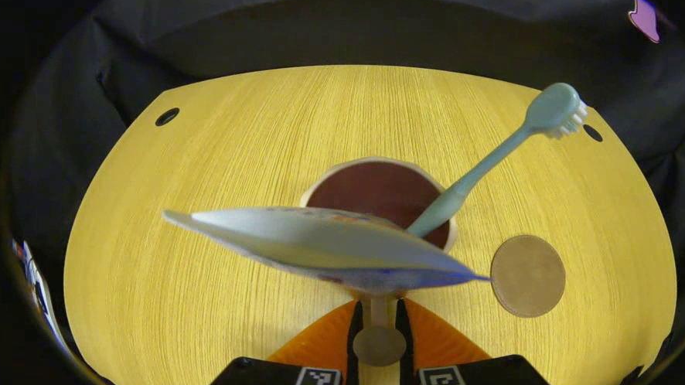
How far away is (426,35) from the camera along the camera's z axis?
1.096ft

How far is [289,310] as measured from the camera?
7.69 inches

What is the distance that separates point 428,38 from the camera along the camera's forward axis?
0.338 meters

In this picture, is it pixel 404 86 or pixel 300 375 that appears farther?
pixel 404 86

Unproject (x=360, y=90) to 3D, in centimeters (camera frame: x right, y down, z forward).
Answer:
(2.5, -19.4, 38.2)

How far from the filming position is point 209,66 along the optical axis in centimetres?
41.3

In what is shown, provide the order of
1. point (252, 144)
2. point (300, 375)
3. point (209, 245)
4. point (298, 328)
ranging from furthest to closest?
point (252, 144), point (209, 245), point (298, 328), point (300, 375)

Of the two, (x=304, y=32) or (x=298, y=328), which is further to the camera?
(x=304, y=32)

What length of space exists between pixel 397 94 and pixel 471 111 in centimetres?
12.3

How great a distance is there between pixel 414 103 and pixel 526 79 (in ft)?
0.950

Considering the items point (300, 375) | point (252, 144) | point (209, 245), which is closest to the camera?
point (300, 375)

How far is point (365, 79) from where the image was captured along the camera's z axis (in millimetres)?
403

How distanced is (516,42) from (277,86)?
1.505 feet

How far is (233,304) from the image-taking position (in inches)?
7.87

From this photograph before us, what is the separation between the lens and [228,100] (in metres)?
0.404

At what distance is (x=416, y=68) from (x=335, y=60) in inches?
6.10

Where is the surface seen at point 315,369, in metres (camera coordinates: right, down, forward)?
(-0.013, 0.069, 0.064)

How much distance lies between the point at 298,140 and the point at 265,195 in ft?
0.324

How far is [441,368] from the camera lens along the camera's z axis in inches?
2.33

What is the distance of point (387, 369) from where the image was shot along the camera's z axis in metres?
0.151

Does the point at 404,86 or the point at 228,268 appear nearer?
the point at 228,268

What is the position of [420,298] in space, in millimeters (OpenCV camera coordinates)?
(66, 106, 191)

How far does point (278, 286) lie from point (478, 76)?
52.3 centimetres
